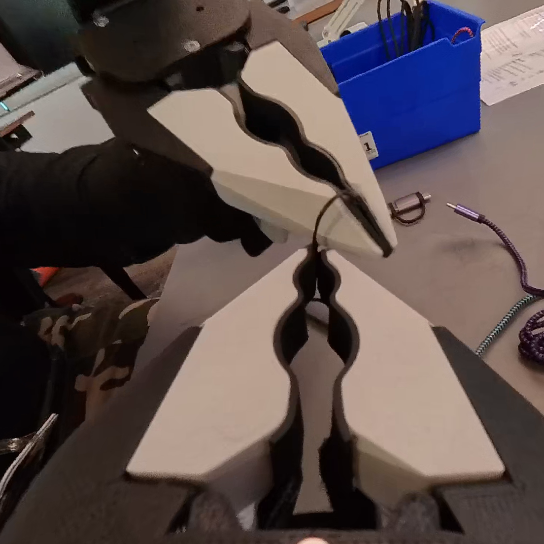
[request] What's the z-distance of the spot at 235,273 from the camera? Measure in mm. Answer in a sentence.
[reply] From the viewpoint of this photo, the spot at 235,273 is 410 mm away.
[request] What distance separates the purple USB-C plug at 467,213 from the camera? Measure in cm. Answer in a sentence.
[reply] Looking through the camera, the purple USB-C plug at 467,213 is about 28.7 cm away.
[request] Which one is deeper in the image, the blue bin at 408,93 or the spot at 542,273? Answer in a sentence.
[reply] Comparing the spot at 542,273 with the blue bin at 408,93, the object at greater depth is the blue bin at 408,93.
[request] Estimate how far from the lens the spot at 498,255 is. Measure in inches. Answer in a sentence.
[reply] In this image, the depth of the spot at 498,255 is roughly 10.6 in.
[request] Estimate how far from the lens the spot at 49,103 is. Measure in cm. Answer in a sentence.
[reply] From where the picture was taken, the spot at 49,103 is about 448.4 cm away.
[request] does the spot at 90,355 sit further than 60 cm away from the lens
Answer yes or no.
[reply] No
